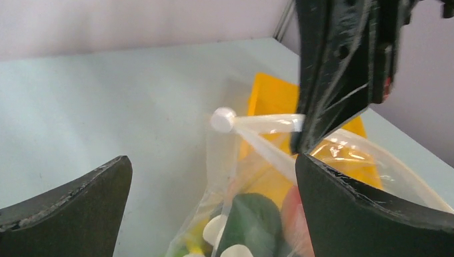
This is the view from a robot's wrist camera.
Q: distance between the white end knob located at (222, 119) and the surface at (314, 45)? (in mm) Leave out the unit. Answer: 89
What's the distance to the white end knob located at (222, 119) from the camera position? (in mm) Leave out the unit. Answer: 193
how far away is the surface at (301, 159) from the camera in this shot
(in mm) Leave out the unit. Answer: 142
